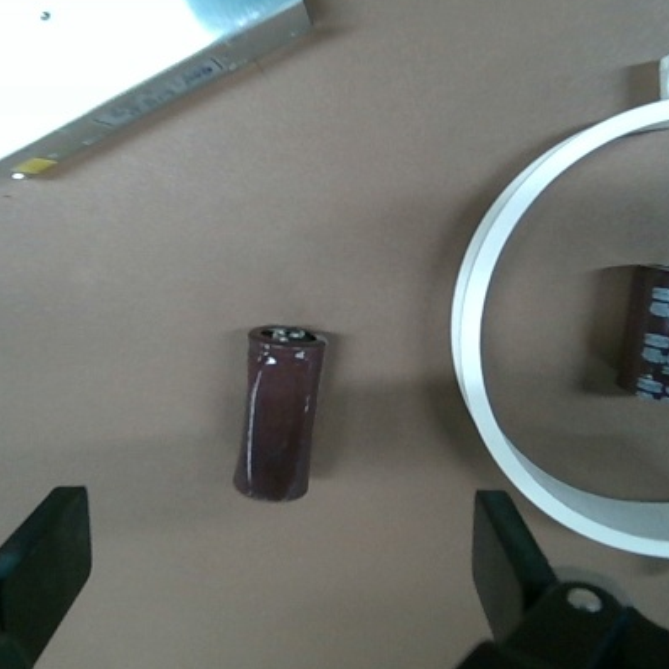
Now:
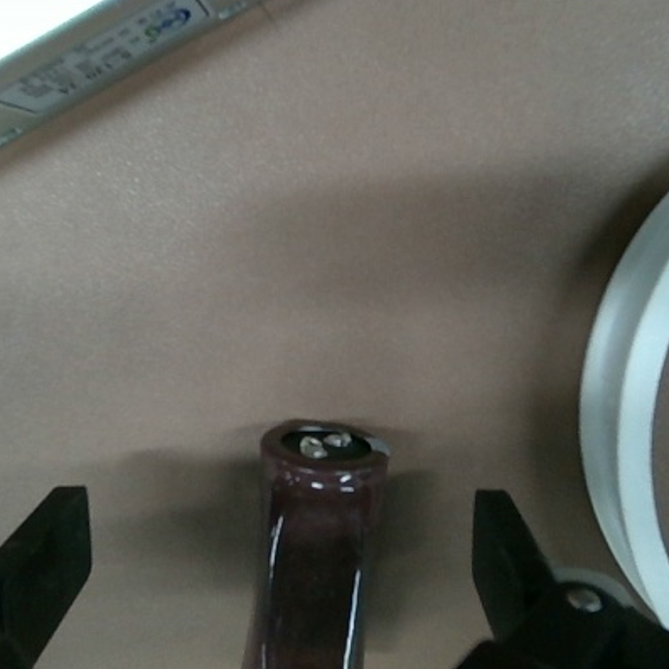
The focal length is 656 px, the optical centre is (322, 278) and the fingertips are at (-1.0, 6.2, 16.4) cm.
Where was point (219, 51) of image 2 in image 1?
[229, 88]
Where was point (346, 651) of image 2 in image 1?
[297, 463]
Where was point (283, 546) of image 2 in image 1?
[259, 393]
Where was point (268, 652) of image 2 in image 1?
[252, 460]
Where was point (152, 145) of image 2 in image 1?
[185, 147]
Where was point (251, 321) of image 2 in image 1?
[245, 260]
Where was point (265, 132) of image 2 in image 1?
[256, 141]
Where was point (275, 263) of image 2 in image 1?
[260, 225]
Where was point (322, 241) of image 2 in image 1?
[290, 212]
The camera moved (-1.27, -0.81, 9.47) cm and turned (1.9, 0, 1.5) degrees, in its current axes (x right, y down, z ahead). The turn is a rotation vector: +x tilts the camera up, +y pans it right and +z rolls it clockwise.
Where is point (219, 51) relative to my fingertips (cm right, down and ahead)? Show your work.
Same point in image 1: (229, 88)
Lens distortion: small
With the camera's turn undone = (229, 88) rotated by (-1.9, 0, -1.5) degrees = (225, 114)
Disparity in y = 114 - 51 = 63 px
Pixels from centre = 114 - 278 = -164 px
Depth = (focal length × move down - pixels from centre × move ahead) / disparity = (656 × (-0.81) - (-164) × 9.47) / 63 = (-531.36 - (-1553.08)) / 63 = 1021.72 / 63 = 16.2 cm
Right of the camera = (x - centre x) × depth / focal length = (219 - 322) × 16.2 / 656 = -2.5 cm
Down from the camera = (y - centre y) × depth / focal length = (51 - 278) × 16.2 / 656 = -5.6 cm
Offset = (right, down, depth) - fingertips = (-2.5, -5.6, 16.2) - (-1.0, 6.2, 16.4) = (-1.5, -11.8, -0.2) cm
Between the fingers? no
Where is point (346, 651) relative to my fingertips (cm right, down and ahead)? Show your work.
Same point in image 1: (297, 463)
Lens distortion: small
With the camera's turn undone = (297, 463) rotated by (-1.9, 0, -1.5) degrees = (302, 487)
Disparity in y = 487 - 651 = -164 px
Pixels from centre = 487 - 278 = 209 px
Depth = (focal length × move down - pixels from centre × move ahead) / disparity = (656 × (-0.81) - 209 × 9.47) / (-164) = (-531.36 - 1979.23) / (-164) = -2510.59 / (-164) = 15.3 cm
Right of the camera = (x - centre x) × depth / focal length = (346 - 322) × 15.3 / 656 = 0.6 cm
Down from the camera = (y - centre y) × depth / focal length = (651 - 278) × 15.3 / 656 = 8.7 cm
Offset = (right, down, depth) - fingertips = (0.6, 8.7, 15.3) - (-1.0, 6.2, 16.4) = (1.6, 2.5, -1.1) cm
Between the fingers? no
